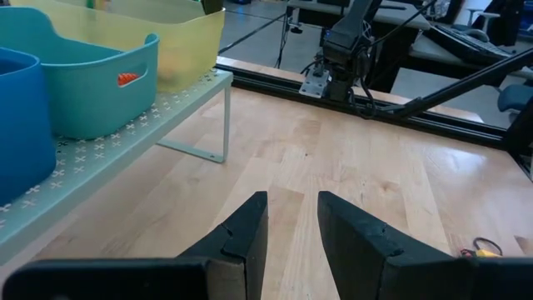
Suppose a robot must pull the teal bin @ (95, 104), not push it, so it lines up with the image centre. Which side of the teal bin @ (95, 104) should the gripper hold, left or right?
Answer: right
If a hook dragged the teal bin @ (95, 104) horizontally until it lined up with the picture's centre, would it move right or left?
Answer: right
